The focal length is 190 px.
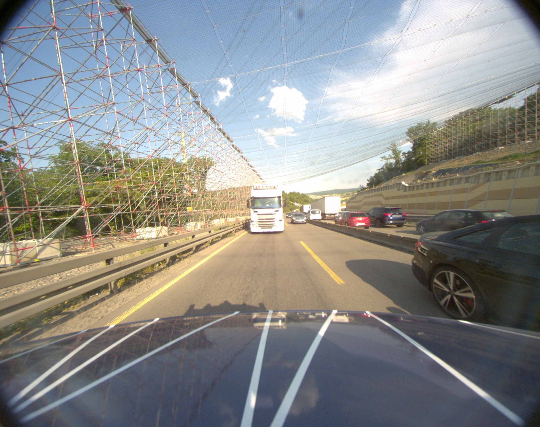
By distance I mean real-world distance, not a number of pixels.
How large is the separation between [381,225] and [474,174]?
6161cm

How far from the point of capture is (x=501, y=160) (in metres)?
57.6

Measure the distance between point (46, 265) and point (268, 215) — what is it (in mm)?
10844

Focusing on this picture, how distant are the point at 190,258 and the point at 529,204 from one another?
67441mm

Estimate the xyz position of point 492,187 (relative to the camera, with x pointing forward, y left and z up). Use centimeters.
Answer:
(4801, -5616, 717)

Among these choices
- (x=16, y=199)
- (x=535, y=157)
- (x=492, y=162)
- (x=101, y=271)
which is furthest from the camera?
(x=492, y=162)

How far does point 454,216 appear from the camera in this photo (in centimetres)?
922

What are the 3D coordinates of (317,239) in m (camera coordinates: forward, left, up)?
(10.98, -2.68, -1.39)

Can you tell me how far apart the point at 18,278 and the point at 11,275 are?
594 mm

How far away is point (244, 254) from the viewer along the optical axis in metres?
7.66

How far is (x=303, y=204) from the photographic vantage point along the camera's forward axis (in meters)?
66.1

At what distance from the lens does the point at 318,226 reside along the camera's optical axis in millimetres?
20347

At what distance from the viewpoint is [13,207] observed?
2496cm

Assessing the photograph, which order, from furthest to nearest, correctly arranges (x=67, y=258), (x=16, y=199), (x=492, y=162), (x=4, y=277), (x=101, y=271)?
(x=492, y=162) > (x=16, y=199) > (x=67, y=258) > (x=4, y=277) > (x=101, y=271)

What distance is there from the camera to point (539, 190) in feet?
129

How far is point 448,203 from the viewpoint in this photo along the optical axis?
59.8m

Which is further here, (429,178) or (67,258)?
(429,178)

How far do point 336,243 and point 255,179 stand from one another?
54.8m

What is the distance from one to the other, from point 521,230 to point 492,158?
9432cm

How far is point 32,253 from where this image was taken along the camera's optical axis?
23.6 ft

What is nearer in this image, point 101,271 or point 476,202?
point 101,271

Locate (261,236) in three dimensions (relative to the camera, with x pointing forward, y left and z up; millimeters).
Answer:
(13264, 671, -1481)
